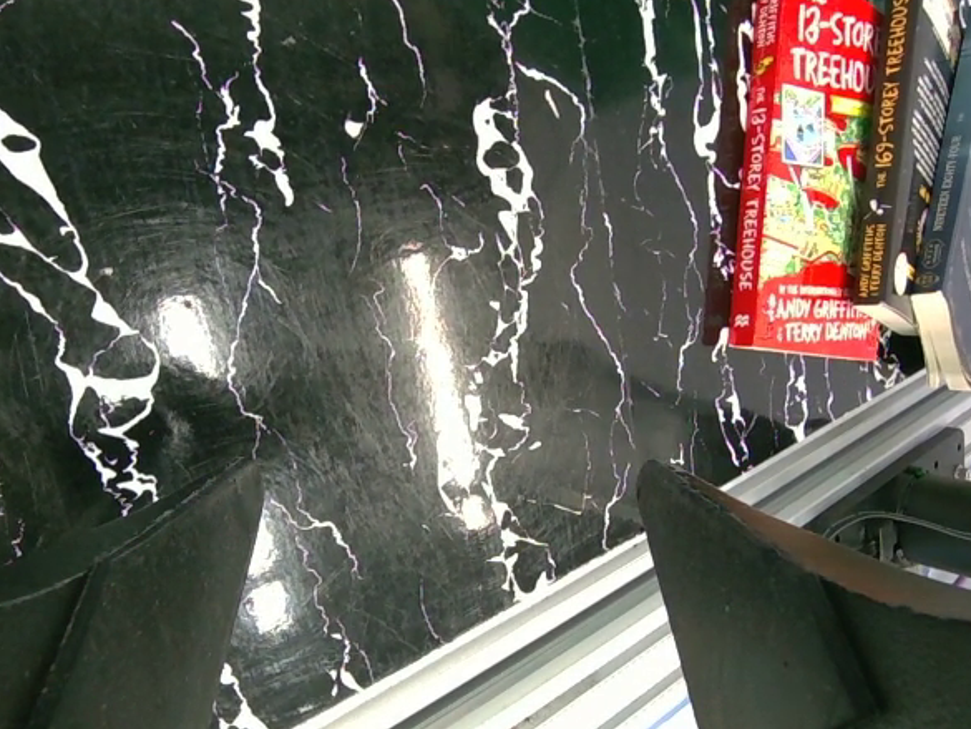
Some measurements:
with the red book at x=814, y=37 as reference, is the blue book at x=953, y=273 up or down in the image
=> down
Would 500mm of travel straight ahead put the fingertips short of the red book at x=814, y=37?
=> Nope.
In the frame, is the blue book at x=953, y=273 right or left of the jaws?
=> right
Based on this photo, does the end effector appear left of the red book at x=814, y=37?
=> Yep.
